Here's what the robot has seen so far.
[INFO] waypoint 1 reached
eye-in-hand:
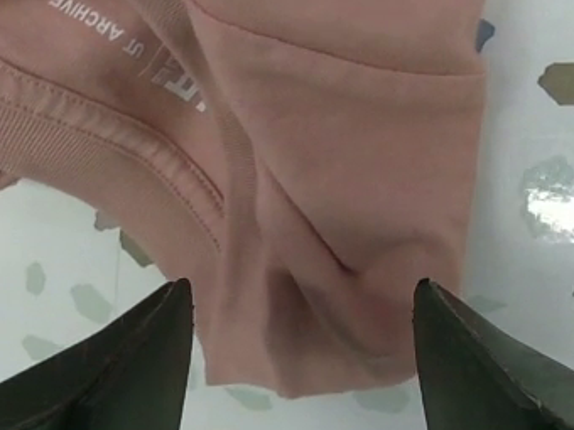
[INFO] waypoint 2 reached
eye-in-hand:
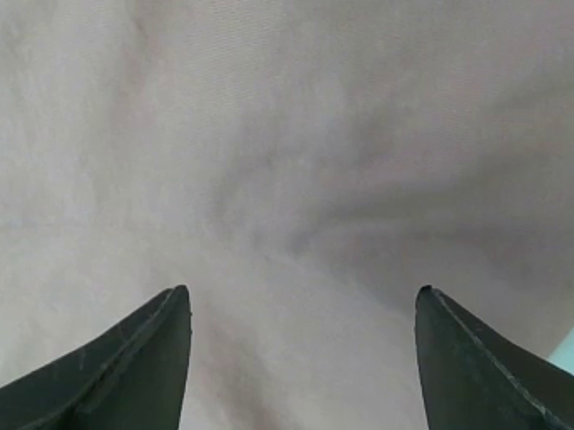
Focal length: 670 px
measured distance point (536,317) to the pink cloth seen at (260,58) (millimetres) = 100
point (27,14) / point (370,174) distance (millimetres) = 105
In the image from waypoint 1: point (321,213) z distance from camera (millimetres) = 159
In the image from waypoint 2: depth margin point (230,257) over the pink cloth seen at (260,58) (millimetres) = 32
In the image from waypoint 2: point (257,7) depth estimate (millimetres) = 166
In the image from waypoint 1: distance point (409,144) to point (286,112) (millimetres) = 30
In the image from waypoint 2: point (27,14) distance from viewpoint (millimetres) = 187
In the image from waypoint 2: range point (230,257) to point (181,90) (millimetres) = 52
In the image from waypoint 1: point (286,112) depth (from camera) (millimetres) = 150
